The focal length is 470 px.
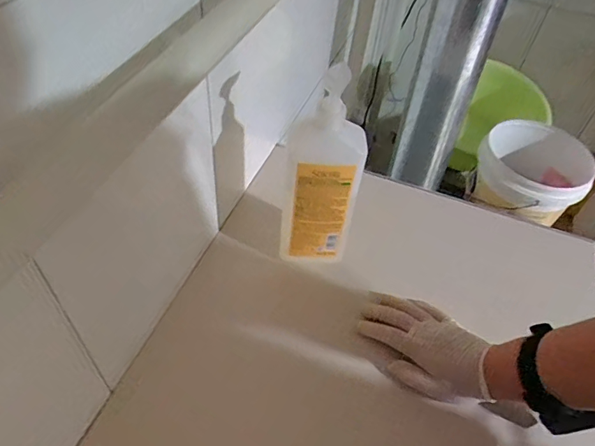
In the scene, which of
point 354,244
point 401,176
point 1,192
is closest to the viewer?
point 1,192

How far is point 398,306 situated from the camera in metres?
0.57

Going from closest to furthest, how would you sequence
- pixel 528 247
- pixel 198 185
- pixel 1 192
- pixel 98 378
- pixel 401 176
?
1. pixel 1 192
2. pixel 98 378
3. pixel 198 185
4. pixel 528 247
5. pixel 401 176

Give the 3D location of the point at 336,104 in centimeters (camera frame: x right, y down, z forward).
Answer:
(3.8, -11.7, 46.2)

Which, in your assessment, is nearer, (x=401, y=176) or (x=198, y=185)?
(x=198, y=185)

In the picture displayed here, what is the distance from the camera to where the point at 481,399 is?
0.50 metres

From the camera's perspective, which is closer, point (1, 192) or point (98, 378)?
point (1, 192)

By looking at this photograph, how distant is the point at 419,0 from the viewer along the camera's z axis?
0.99m

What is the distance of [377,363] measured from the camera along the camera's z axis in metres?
0.54

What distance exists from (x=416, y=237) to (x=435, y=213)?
65mm

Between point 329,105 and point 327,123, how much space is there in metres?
0.02

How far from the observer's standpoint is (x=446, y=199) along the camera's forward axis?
0.74 meters

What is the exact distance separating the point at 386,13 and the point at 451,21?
0.49m

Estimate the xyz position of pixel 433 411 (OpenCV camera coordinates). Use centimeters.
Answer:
(15.0, 20.7, 51.3)

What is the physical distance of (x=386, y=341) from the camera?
0.55m

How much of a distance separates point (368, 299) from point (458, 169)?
2.399 ft

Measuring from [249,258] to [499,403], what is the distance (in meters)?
0.34

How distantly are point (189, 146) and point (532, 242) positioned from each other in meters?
0.57

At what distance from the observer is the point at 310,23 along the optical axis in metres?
0.87

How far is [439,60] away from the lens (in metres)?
0.79

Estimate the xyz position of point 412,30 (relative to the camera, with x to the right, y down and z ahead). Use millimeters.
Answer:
(277, -465, 1132)

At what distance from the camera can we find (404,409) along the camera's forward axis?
52.5cm

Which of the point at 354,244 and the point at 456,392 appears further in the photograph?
the point at 354,244
